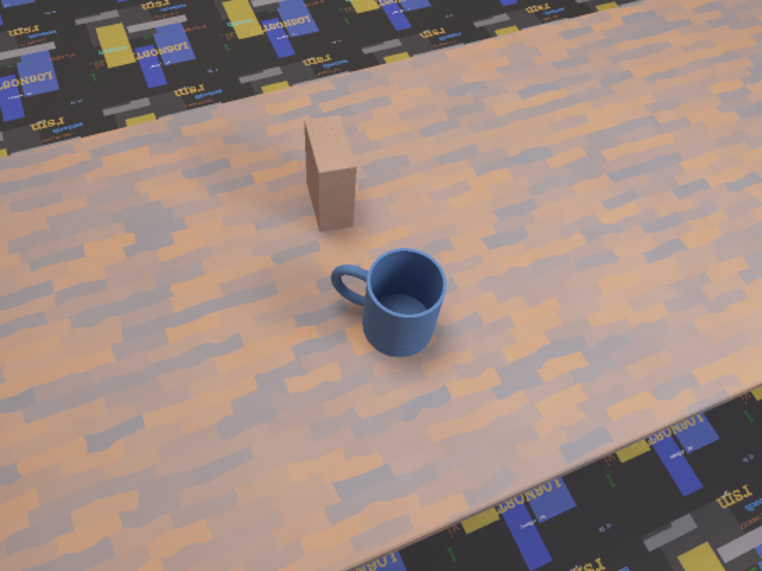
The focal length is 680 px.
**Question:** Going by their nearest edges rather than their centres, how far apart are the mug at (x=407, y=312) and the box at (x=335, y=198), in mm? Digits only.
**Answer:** 78

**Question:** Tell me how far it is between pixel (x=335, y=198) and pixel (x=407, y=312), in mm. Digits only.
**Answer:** 134

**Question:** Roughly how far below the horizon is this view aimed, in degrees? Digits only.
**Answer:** 60

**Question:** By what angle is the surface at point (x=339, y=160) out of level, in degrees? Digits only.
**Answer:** 1

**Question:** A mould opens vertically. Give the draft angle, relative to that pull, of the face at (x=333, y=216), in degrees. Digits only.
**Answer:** 0

